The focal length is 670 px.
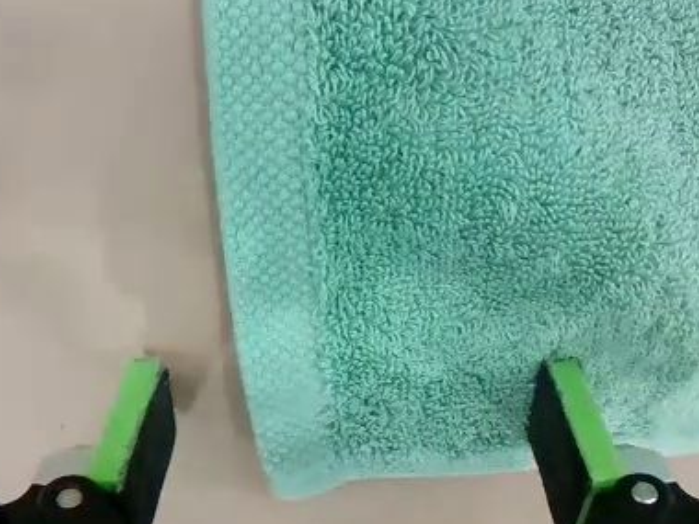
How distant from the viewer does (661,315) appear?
13.9cm

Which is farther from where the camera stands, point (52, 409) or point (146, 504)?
point (52, 409)

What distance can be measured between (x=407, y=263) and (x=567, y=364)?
4.1cm

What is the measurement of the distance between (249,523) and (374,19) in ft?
0.434

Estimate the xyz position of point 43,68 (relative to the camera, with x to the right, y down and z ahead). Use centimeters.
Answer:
(-5.9, -3.7, 11.6)

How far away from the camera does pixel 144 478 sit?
0.368 ft

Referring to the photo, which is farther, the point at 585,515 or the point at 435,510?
the point at 435,510

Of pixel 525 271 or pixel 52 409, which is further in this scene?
pixel 52 409

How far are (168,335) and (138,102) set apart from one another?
5.2 cm

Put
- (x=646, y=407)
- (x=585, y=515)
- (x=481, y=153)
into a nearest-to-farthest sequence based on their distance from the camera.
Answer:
(x=585, y=515) < (x=481, y=153) < (x=646, y=407)

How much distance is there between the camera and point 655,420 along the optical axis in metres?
0.153

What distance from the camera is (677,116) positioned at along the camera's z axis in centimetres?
11.9

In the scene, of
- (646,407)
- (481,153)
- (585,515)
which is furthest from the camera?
(646,407)

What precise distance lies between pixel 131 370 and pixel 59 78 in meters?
0.059

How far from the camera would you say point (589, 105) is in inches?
4.63

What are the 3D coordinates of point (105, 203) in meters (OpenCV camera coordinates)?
(-0.049, -0.011, 0.129)

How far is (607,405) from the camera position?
0.492 feet

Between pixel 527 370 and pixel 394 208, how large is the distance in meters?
0.050

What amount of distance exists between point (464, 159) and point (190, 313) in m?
0.066

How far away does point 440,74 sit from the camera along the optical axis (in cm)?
11.5

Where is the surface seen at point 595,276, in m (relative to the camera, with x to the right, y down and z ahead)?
(0.051, 0.004, 0.134)

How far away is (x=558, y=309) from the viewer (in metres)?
0.137

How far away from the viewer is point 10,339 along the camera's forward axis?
0.146 m
